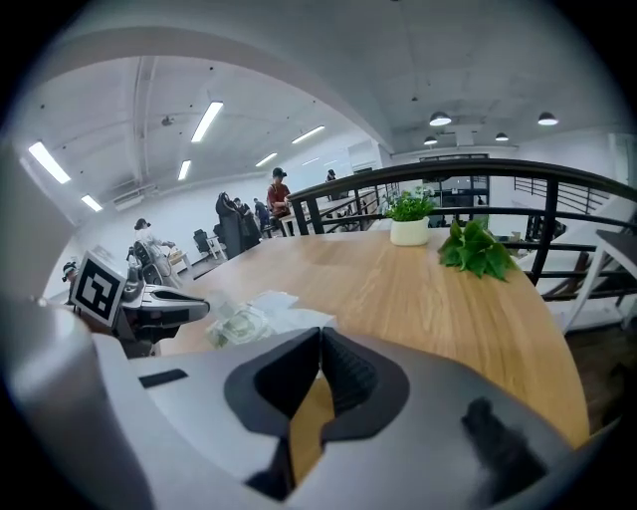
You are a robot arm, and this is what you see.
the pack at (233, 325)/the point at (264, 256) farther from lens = The point at (264, 256).
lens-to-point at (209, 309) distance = 199 mm.
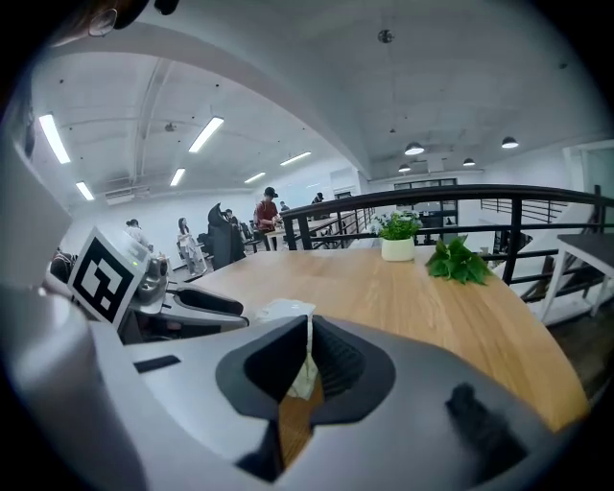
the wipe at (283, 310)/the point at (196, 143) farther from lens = The point at (196, 143).
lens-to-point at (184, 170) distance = 2962 mm.
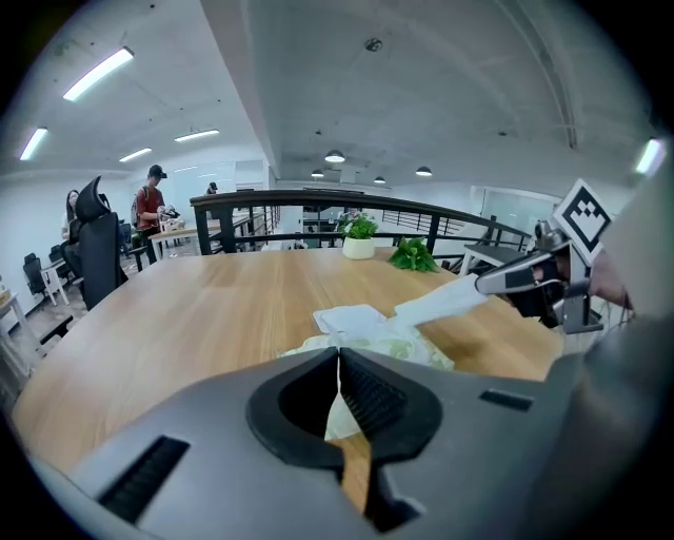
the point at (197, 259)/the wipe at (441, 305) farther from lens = The point at (197, 259).
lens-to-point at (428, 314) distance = 202 mm.
